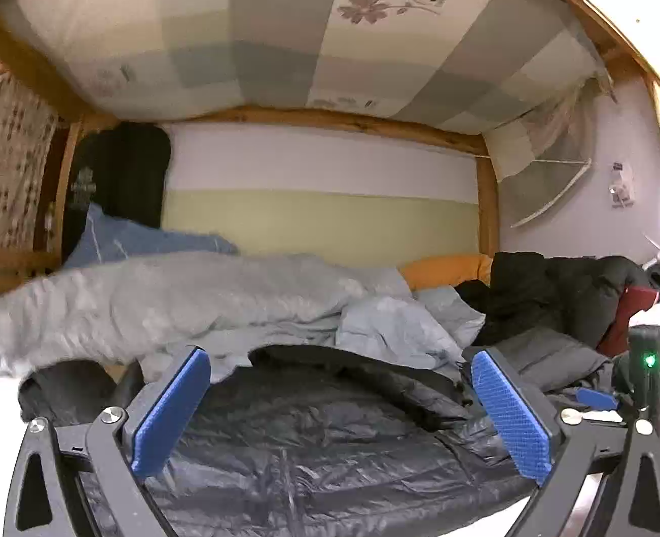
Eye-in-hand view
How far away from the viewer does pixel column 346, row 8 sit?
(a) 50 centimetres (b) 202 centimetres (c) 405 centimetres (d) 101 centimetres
(a) 50 centimetres
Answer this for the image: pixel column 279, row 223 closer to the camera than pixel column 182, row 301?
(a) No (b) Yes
(a) No
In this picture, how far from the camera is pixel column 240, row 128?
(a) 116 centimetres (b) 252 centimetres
(a) 116 centimetres
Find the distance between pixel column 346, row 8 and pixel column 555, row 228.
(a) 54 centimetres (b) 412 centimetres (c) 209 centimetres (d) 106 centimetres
(d) 106 centimetres
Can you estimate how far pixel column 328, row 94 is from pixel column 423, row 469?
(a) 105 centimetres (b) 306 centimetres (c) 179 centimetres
(a) 105 centimetres
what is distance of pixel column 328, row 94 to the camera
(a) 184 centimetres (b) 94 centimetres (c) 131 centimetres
(b) 94 centimetres
